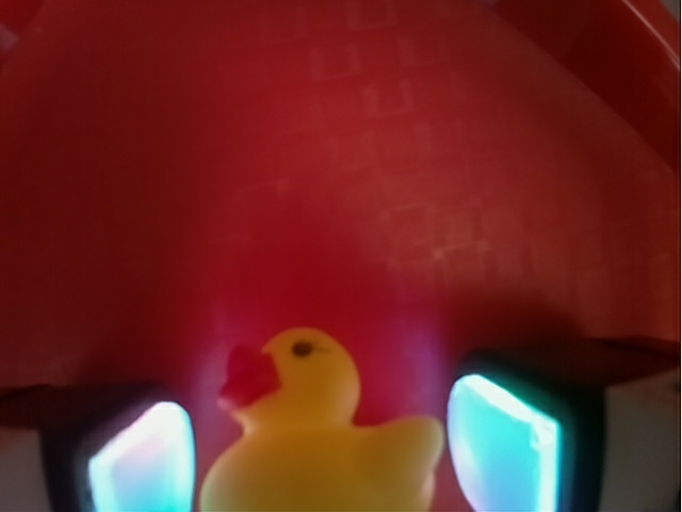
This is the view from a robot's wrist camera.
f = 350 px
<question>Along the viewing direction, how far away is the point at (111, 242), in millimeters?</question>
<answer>71</answer>
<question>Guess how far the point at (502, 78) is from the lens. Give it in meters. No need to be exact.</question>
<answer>0.07</answer>
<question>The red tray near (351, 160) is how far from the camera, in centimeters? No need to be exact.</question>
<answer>7</answer>
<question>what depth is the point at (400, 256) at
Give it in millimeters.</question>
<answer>72</answer>
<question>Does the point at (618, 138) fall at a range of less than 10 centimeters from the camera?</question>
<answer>yep</answer>
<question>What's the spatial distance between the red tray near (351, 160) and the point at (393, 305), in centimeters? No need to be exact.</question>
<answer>3</answer>
